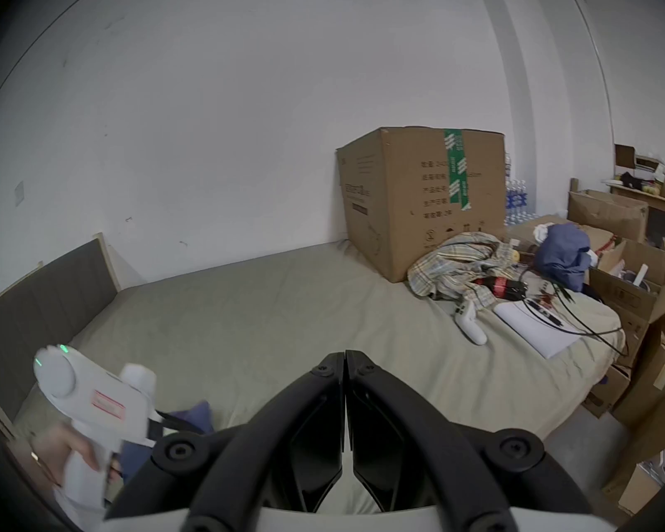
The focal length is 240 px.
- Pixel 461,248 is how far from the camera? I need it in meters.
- 0.680 meters.
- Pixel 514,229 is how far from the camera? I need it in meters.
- 0.821 meters.
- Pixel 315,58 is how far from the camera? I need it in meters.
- 0.918 meters.
